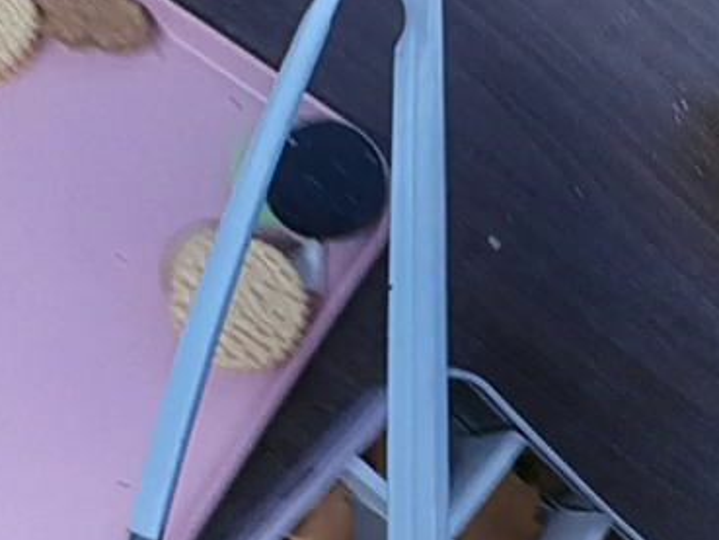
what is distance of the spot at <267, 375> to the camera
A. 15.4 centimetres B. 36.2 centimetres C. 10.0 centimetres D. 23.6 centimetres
D. 23.6 centimetres
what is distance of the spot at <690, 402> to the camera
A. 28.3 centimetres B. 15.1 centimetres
A. 28.3 centimetres
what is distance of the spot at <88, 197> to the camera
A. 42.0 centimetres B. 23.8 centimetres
B. 23.8 centimetres
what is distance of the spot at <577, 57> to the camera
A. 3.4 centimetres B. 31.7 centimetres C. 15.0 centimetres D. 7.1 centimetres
B. 31.7 centimetres
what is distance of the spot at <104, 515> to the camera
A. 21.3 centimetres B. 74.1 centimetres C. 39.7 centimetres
A. 21.3 centimetres
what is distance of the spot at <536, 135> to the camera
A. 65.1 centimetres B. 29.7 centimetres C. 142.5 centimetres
B. 29.7 centimetres
